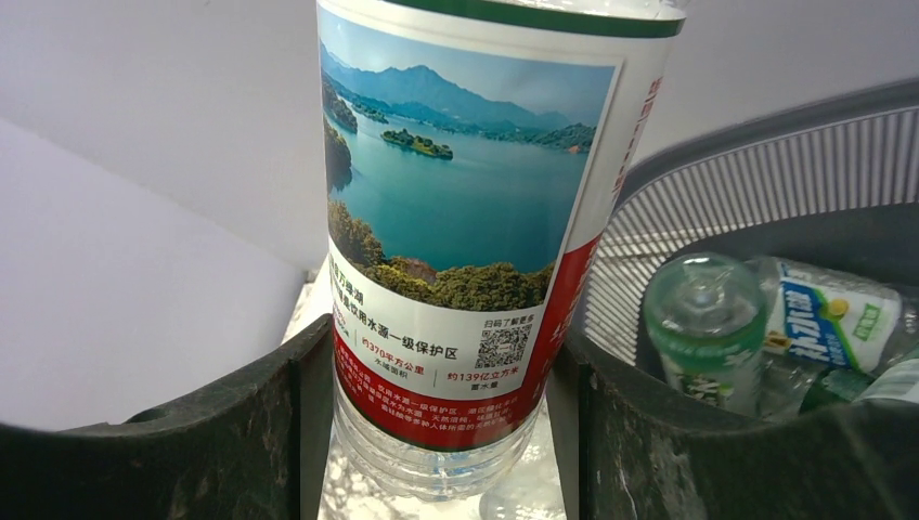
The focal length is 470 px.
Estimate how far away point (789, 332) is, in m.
0.33
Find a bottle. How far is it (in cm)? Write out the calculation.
Position in the image: (703, 309)
Edge pixels: (649, 328), (763, 336)
Size in pixels = √((763 − 649)² + (336 − 328)²) = 114 px
Physical size ≈ 6.2 cm
Distance = focal length × physical size / size in pixels = 470 × 6.2 / 114 = 25.6 cm
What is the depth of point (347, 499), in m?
0.70
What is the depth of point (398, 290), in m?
0.08
